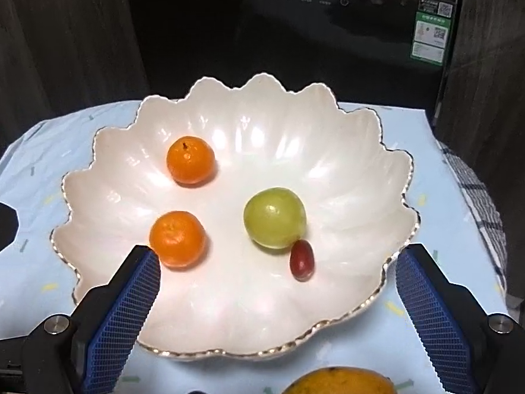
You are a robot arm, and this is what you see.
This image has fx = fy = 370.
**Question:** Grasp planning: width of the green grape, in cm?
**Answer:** 4.8

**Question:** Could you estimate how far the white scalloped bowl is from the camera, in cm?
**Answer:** 25.9

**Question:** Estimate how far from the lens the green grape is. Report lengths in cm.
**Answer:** 27.1

